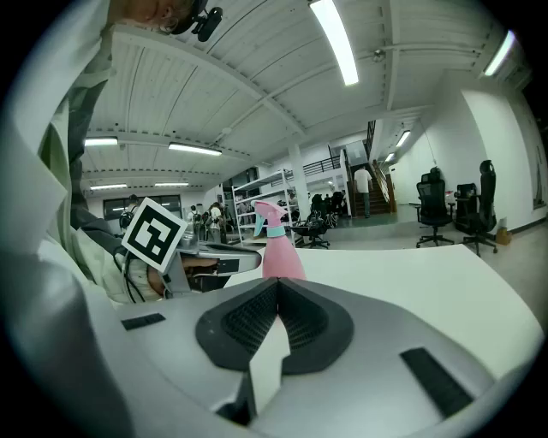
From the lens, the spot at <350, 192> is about 4.09m away.
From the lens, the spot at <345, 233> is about 2.81m away.
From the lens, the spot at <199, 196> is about 5.02m away.
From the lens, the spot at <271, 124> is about 2.57m away.
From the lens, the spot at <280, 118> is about 2.40m away.
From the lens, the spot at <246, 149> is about 3.53m away.
